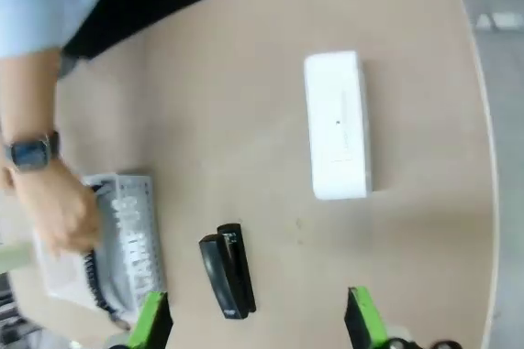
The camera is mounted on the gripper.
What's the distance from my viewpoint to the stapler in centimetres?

38.7 centimetres.

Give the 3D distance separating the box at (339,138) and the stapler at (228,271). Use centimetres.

20.4 centimetres.

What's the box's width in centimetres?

5.3 centimetres.

